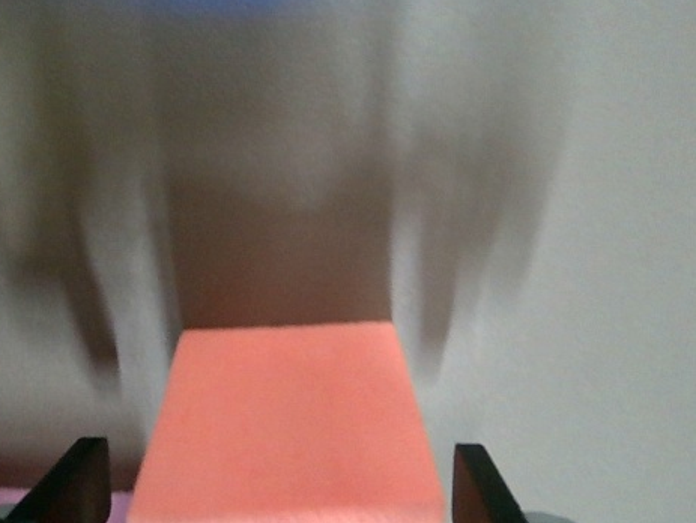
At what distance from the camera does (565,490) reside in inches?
7.98

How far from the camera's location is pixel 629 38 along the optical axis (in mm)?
132

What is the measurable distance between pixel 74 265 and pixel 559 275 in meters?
0.13

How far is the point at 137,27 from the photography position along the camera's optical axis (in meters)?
0.12

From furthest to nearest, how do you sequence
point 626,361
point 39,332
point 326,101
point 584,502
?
point 584,502 → point 626,361 → point 39,332 → point 326,101

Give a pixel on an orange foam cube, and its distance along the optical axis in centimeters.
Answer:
(284, 465), 11.5 centimeters

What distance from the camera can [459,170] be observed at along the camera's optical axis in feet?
0.47

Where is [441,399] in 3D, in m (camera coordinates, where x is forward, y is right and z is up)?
(0.177, 0.028, -0.041)

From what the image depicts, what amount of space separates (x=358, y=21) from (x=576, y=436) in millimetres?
145

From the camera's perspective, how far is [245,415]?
0.13 metres

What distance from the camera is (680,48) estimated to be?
0.440 feet

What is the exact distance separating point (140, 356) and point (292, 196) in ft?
0.21

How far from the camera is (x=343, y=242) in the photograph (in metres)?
0.15

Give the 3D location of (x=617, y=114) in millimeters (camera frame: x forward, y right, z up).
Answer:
(140, 64, 35)

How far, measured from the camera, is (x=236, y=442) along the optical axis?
0.396 ft

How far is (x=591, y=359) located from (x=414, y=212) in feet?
0.24

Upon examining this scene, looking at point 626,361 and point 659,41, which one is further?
point 626,361

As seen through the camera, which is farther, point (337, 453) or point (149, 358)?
point (149, 358)
